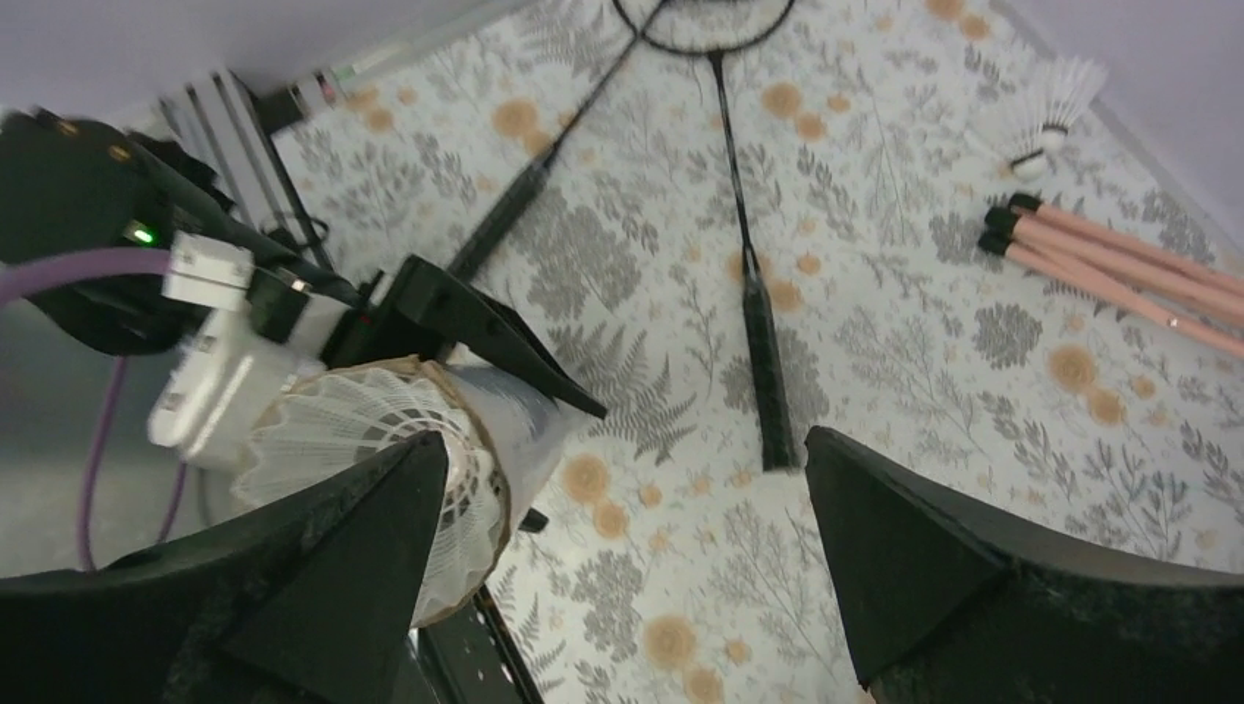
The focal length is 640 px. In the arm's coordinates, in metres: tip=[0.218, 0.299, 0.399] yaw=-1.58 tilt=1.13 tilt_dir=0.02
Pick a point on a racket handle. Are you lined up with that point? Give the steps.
Racket handle: pixel (779, 458)
Where the gripper would land, going straight down: (659, 502)
Offset right in the picture ≈ 0.100 m
Offset up in the picture ≈ 0.034 m
Picture right, in the arm's axes = (cos(yaw), sin(yaw)) = (cos(-1.58), sin(-1.58)) = (-0.009, -1.000)
Picture up, in the arm's axes = (-sin(yaw), cos(yaw)) = (1.000, -0.009)
Move = offset right × picture right + offset up × picture up = 0.100 × (-0.009, -1.000) + 0.034 × (1.000, -0.009) = (0.033, -0.100) m
New position = tip + move = (0.218, 0.299) + (0.033, -0.100) = (0.251, 0.199) m
Length of the move = √(0.033² + (-0.100)²) = 0.105 m
Lined up (within 0.02 m)? 0.105 ≥ 0.02, so no
